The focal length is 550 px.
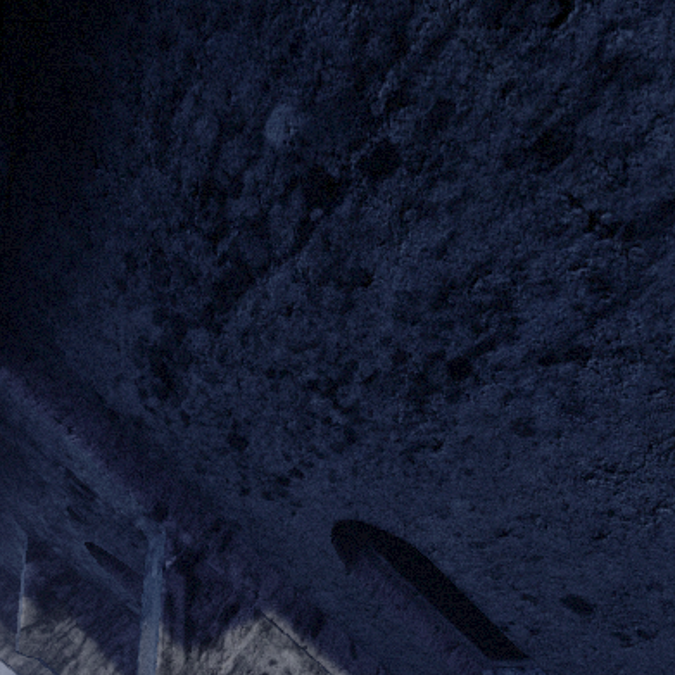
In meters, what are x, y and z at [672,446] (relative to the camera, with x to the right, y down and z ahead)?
(1.43, 0.47, 2.18)

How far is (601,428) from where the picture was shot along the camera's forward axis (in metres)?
2.33

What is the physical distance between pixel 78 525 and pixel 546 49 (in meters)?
6.56

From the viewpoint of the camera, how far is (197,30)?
242 cm

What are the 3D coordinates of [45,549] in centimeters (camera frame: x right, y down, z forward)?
(-420, 313, 806)

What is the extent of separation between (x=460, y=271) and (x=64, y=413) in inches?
156

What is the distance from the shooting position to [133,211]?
10.7 feet

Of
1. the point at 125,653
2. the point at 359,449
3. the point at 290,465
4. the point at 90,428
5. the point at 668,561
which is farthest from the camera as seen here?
the point at 125,653

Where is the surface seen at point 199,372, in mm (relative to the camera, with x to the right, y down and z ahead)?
(-913, 265, 3830)

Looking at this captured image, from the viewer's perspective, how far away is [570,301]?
2.12 metres

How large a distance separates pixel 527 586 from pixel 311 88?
9.74ft

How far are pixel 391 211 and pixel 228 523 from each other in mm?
3735

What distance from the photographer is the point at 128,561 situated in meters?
6.21

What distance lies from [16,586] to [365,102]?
496 inches

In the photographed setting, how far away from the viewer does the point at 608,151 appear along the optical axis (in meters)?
1.80

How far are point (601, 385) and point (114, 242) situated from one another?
2.82m

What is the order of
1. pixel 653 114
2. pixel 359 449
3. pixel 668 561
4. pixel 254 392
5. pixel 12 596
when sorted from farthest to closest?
pixel 12 596 → pixel 254 392 → pixel 359 449 → pixel 668 561 → pixel 653 114

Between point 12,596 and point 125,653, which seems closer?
point 125,653

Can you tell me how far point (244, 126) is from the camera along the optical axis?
100 inches

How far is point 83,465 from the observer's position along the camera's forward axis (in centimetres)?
503

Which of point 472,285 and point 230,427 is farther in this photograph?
point 230,427

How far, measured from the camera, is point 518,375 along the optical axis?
2.43 metres

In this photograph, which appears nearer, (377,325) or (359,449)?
(377,325)
